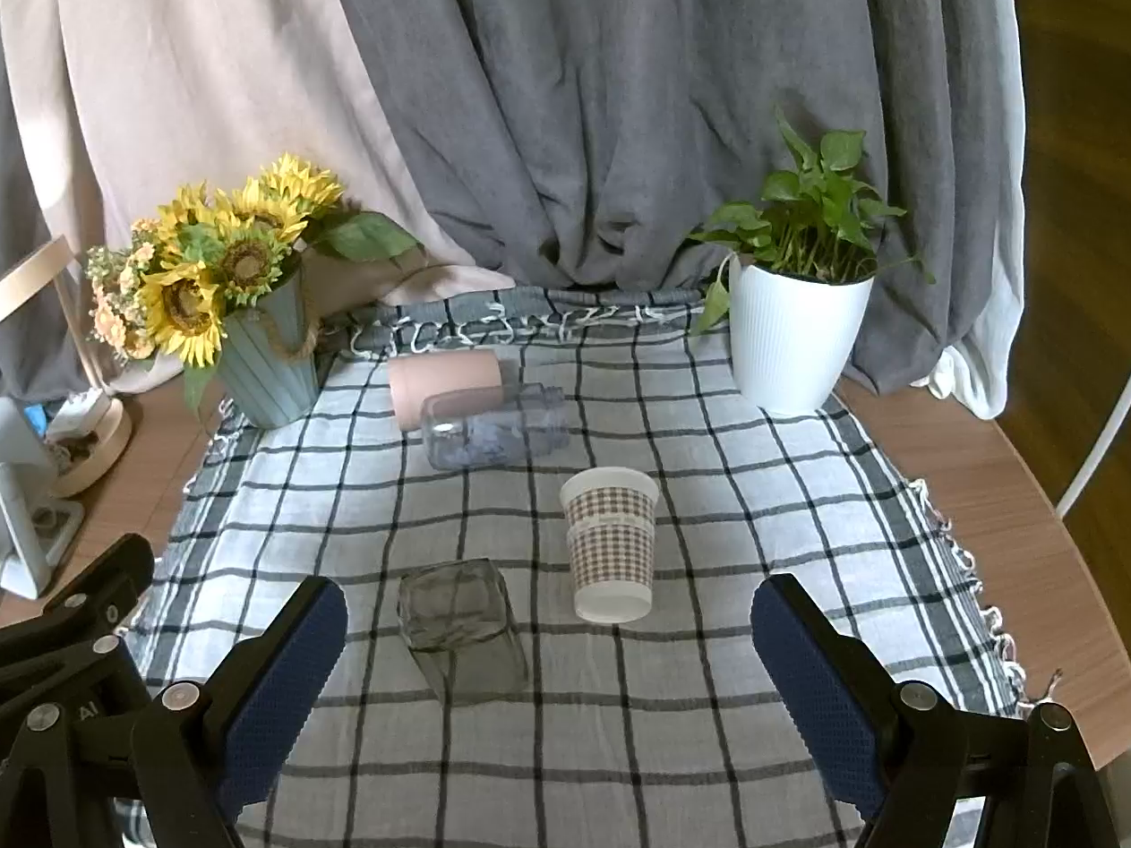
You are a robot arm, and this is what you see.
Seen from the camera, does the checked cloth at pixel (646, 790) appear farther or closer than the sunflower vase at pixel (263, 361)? Closer.
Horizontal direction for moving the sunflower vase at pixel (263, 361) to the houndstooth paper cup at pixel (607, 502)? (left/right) Right.
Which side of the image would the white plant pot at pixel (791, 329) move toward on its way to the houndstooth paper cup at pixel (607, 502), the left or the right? Left.
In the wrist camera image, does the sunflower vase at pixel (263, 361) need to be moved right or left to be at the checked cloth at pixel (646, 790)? Right.
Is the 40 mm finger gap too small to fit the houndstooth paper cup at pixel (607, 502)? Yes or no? Yes.
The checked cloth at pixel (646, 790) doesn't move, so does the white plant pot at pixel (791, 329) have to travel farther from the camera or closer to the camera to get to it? Closer.
